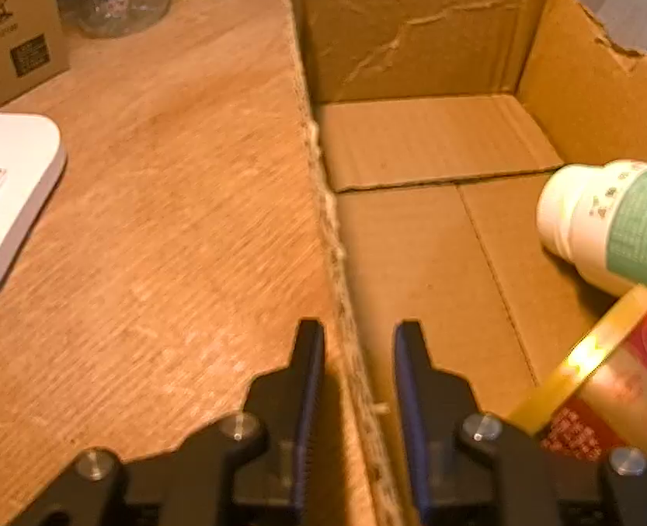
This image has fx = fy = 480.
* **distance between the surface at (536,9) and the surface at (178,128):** 0.172 m
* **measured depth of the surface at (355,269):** 0.157 m
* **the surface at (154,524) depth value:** 0.070 m
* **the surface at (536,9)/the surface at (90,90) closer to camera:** the surface at (536,9)
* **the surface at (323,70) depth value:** 0.193 m
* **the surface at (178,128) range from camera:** 0.199 m
